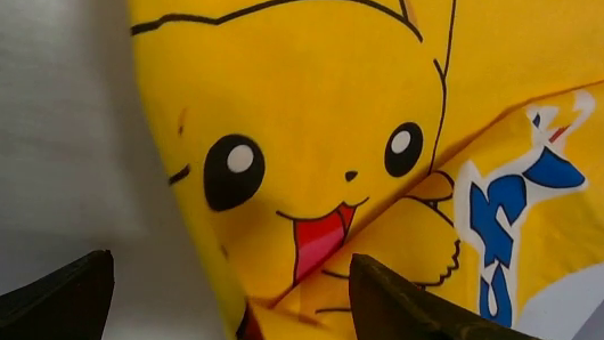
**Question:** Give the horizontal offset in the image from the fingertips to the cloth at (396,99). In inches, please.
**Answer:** Roughly 2.4 in to the right.

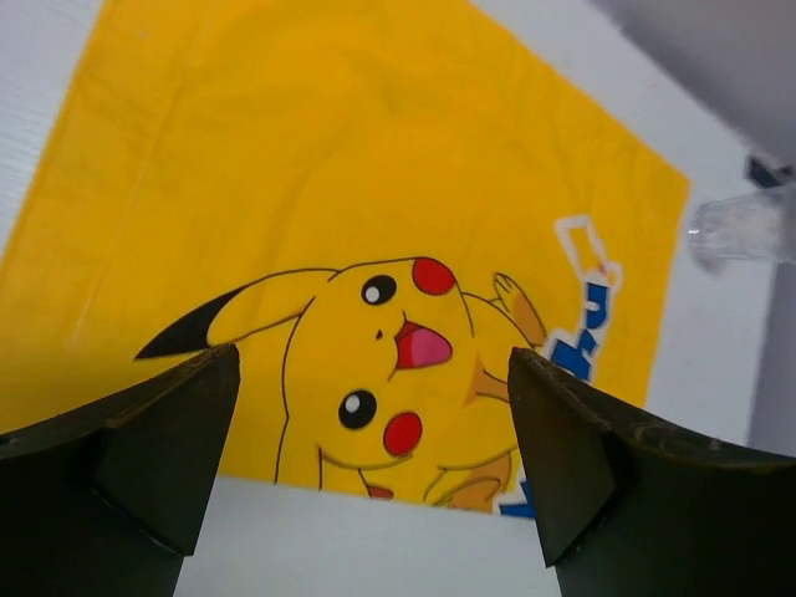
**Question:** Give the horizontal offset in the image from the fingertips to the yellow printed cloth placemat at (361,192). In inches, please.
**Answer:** Roughly 0.6 in to the left.

